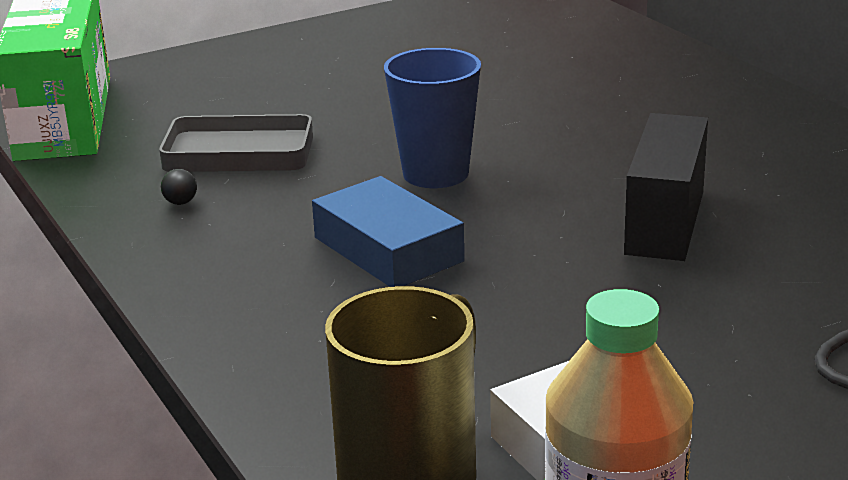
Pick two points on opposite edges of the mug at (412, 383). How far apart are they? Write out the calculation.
Real span ≈ 7.0 cm
Edges: (330, 383), (473, 383)
Span in pixels = 473 − 330 = 143 px
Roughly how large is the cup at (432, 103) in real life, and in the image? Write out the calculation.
Real span ≈ 10.4 cm
Edges: (432, 48), (432, 187)
Span in pixels = 187 − 48 = 139 px
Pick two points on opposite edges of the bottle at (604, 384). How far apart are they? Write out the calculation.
Real span ≈ 5.7 cm
Edges: (550, 384), (684, 384)
Span in pixels = 684 − 550 = 134 px
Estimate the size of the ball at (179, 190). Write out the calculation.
Real span ≈ 2.5 cm
Edges: (179, 169), (179, 204)
Span in pixels = 204 − 169 = 35 px
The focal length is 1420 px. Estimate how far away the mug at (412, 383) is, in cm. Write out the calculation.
Distance = focal length × real span ÷ span in pixels = 1420 × 7.0 ÷ 143 = 69.5 cm
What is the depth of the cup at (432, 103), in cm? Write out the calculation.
Distance = focal length × real span ÷ span in pixels = 1420 × 10.4 ÷ 139 = 106.2 cm
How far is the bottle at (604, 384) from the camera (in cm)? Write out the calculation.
Distance = focal length × real span ÷ span in pixels = 1420 × 5.7 ÷ 134 = 60.4 cm
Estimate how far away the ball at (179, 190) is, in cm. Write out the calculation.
Distance = focal length × real span ÷ span in pixels = 1420 × 2.5 ÷ 35 = 101.4 cm
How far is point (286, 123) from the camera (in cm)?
113.5
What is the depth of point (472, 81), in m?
1.008
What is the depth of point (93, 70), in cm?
114.1
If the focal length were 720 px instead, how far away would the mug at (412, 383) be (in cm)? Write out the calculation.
Distance = focal length × real span ÷ span in pixels = 720 × 7.0 ÷ 143 = 35.2 cm
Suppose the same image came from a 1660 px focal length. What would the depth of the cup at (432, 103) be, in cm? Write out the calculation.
Distance = focal length × real span ÷ span in pixels = 1660 × 10.4 ÷ 139 = 124.2 cm
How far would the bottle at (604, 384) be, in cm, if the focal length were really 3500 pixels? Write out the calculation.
Distance = focal length × real span ÷ span in pixels = 3500 × 5.7 ÷ 134 = 148.9 cm
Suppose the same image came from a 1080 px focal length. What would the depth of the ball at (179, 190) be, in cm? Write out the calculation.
Distance = focal length × real span ÷ span in pixels = 1080 × 2.5 ÷ 35 = 77.1 cm
